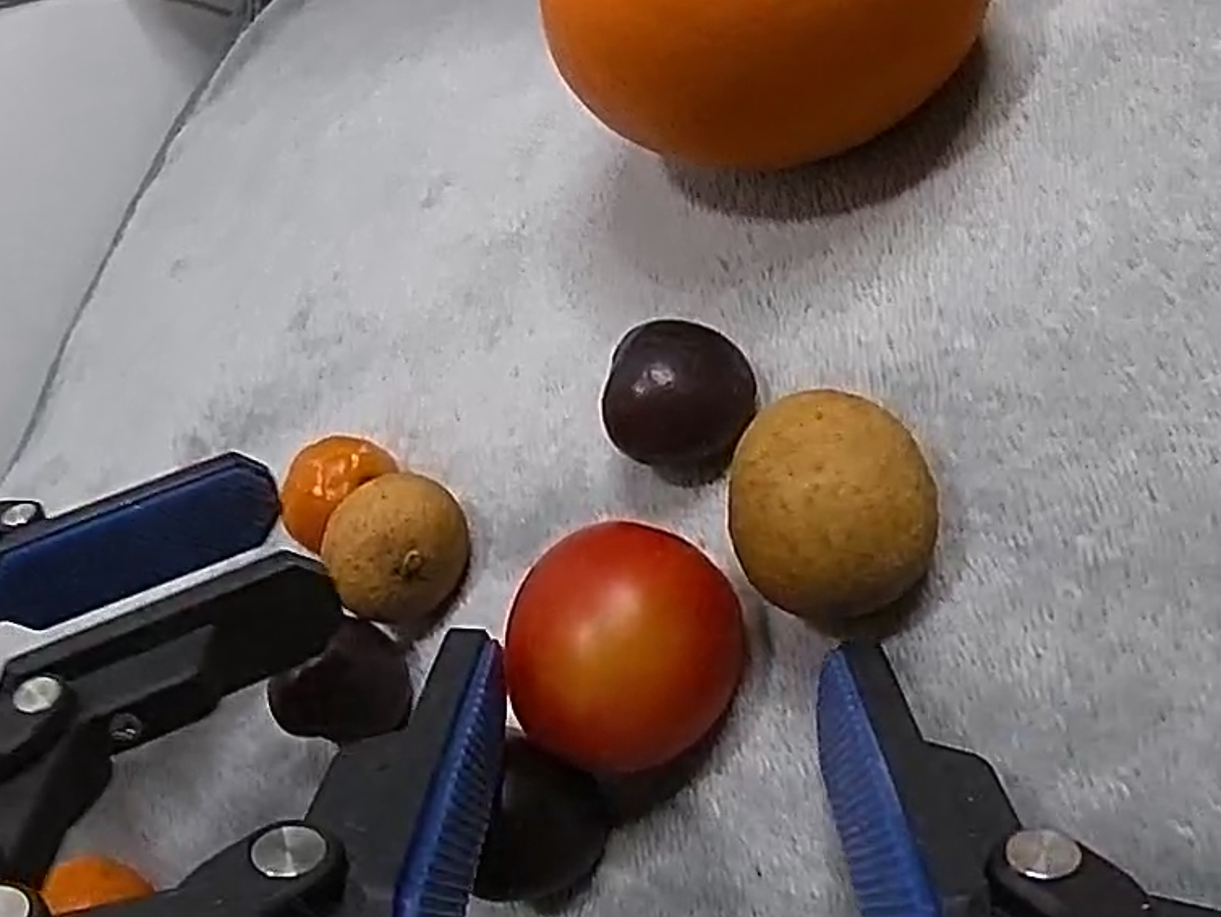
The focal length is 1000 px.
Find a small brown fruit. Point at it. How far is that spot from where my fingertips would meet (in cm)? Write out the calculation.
Where the fingertips would meet: at (655, 685), depth ~ 12.9 cm
Small brown fruit: at (834, 494), depth ~ 11.4 cm
Ahead = object depth - fingertip depth = 11.4 - 12.9 = -1.5 cm
Right of the fingertips ~ 2.1 cm
Down from the fingertips ~ -2.7 cm
Straight-line distance = sqrt(ahead**2 + right**2 + down**2) = sqrt((-1.5)**2 + 2.1**2 + (-2.7)**2) = 3.7 cm
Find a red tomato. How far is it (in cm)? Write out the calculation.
Location: (627, 642)
Edges: (577, 763), (669, 533)
Apparent size = sqrt((669 - 577)**2 + (763 - 533)**2) = 248 px
Physical size ~ 3.2 cm
Depth = focal length * physical size / apparent size = 1000 * 3.2 / 248 = 12.9 cm
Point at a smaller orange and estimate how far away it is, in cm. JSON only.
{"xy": [331, 465], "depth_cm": 18.4}
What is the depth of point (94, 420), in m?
0.302
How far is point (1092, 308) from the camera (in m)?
0.125
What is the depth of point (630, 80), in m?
0.146
